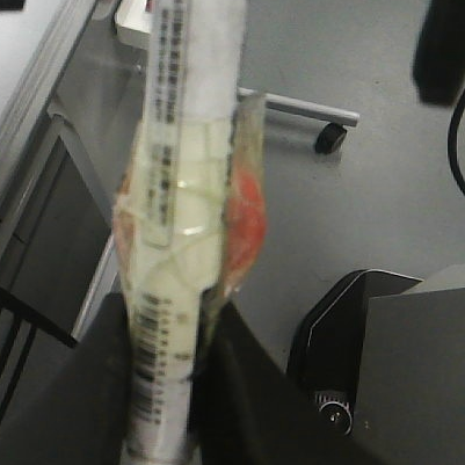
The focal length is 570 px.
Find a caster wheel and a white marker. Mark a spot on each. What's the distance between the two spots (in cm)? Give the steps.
Caster wheel: pixel (331, 133), depth: about 117.3 cm
White marker: pixel (186, 152), depth: about 8.7 cm
Offset in the image plane: about 33.9 cm
Depth offset = 117.3 - 8.7 = 108.6 cm
Distance = sqrt(offset in the image plane^2 + depth offset^2) = sqrt(33.9^2 + 108.6^2) = 113.8 cm
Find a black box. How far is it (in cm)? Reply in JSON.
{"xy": [447, 373], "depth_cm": 61.8}
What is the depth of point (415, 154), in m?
1.19
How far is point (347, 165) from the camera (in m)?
1.19
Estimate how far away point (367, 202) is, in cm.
115.1
